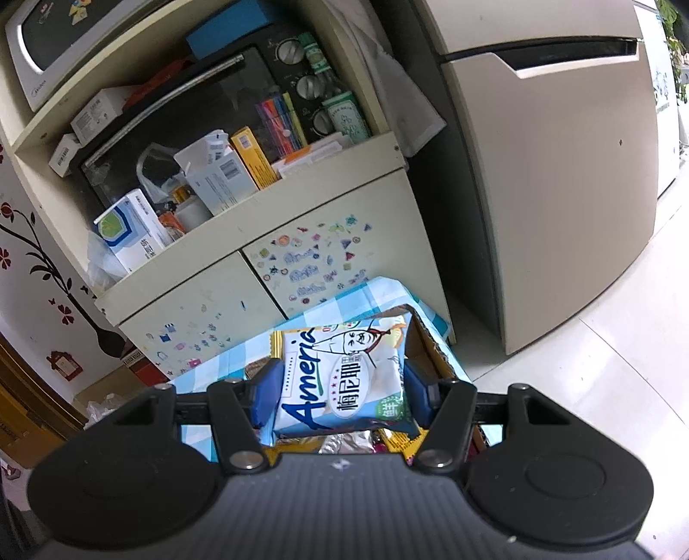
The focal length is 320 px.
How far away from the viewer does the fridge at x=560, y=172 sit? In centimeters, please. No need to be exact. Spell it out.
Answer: Thirty-seven centimetres.
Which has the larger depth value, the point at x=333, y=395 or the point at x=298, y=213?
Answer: The point at x=298, y=213.
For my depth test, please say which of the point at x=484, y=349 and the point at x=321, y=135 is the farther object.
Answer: The point at x=484, y=349.
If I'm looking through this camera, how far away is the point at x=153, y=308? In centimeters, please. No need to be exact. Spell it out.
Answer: Forty-five centimetres.
